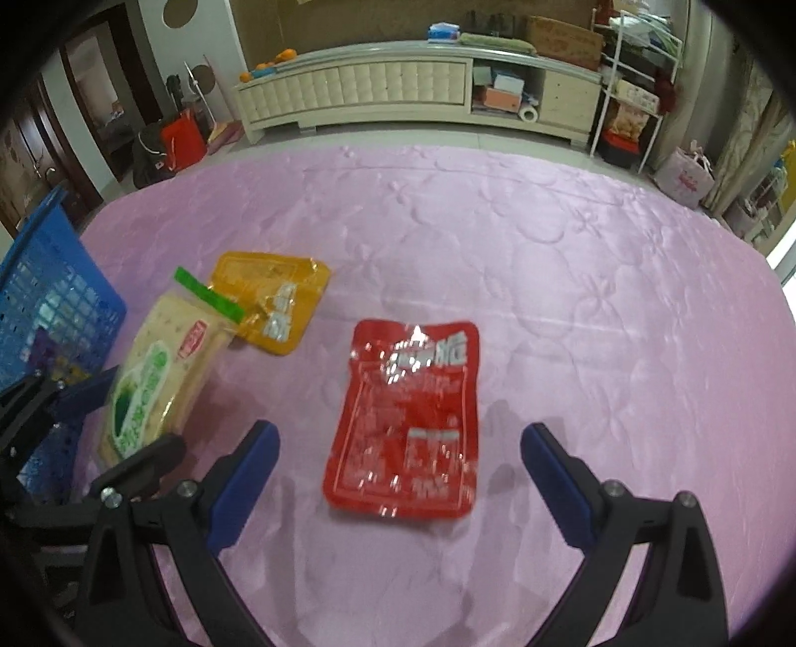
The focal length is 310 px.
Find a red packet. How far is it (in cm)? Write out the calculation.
Pixel: (408, 423)
Edge pixels: (340, 416), (478, 422)
Size in the image = √((478 − 340)² + (422 − 416)²) = 138 px
True size ≈ 6.2 cm
Depth = focal length × true size ÷ size in the image = 310 × 6.2 ÷ 138 = 13.9 cm
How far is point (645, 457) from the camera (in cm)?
11.4
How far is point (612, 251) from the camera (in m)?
0.179
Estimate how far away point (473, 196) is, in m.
0.210
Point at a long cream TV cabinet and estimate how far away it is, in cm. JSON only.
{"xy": [398, 94], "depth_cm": 99.8}
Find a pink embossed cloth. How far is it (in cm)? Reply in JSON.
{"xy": [497, 239], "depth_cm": 18.7}
